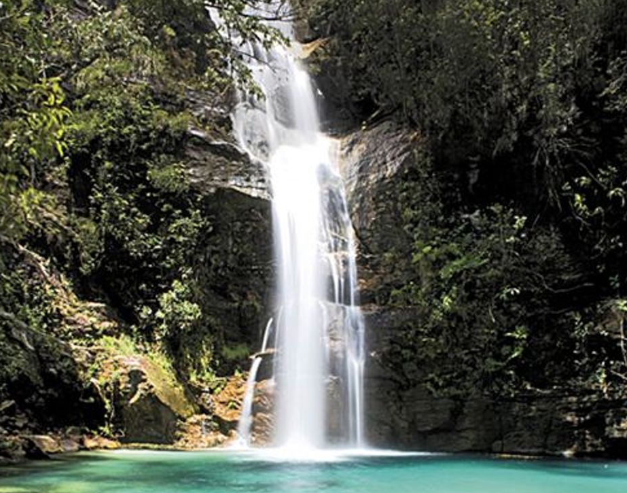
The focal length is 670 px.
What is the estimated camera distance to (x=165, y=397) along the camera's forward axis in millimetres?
12331

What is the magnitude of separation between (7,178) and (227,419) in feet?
31.4

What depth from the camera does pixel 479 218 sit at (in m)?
14.7

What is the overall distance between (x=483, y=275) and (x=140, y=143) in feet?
27.6

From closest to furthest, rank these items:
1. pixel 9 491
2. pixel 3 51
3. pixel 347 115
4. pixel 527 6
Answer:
pixel 3 51 → pixel 9 491 → pixel 527 6 → pixel 347 115

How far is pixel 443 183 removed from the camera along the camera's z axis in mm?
15800

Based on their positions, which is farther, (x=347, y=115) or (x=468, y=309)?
(x=347, y=115)

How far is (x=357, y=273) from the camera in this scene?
51.0 feet

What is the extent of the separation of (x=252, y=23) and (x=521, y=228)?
726 cm

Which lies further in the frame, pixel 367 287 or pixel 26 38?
pixel 367 287

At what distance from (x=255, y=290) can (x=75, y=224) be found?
4223mm

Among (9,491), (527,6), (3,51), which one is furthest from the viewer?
(527,6)

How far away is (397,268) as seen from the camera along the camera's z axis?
49.9ft

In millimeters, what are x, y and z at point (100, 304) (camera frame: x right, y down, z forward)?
(-4360, 1199, 13622)

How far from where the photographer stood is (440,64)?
15125 mm

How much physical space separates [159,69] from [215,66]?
1.84 metres

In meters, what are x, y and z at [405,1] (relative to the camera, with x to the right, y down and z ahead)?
(2.18, -5.78, 15.90)

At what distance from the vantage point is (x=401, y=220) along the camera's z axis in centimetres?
1574

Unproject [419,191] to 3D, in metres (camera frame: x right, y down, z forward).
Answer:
(2.50, -1.30, 15.95)

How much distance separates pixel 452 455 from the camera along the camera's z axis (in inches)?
476

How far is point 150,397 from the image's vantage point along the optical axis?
1196 cm

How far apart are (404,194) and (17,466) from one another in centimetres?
1055

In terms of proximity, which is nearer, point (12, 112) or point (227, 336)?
point (12, 112)
